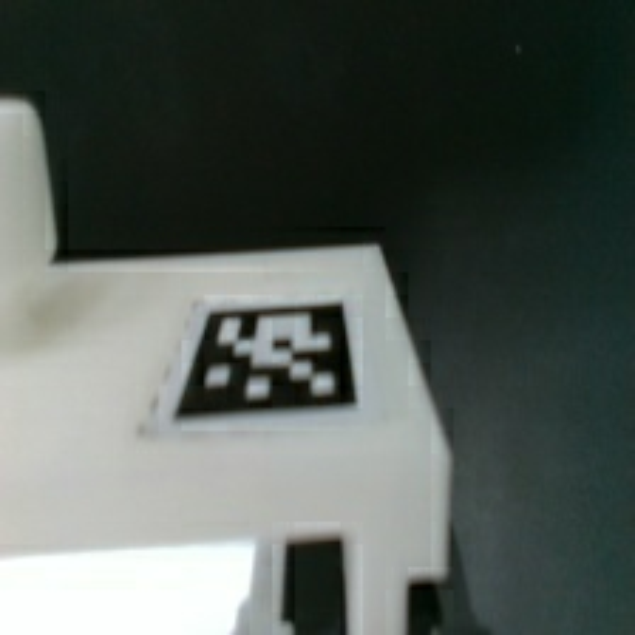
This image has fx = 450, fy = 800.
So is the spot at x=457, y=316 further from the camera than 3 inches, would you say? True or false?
true
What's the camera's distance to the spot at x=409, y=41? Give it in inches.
3.8 inches
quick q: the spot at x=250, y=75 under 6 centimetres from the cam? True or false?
false
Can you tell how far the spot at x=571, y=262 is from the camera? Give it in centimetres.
10.7 centimetres
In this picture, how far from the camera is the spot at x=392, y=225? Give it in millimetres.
103 millimetres
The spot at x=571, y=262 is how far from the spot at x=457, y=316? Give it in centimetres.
2.8 centimetres
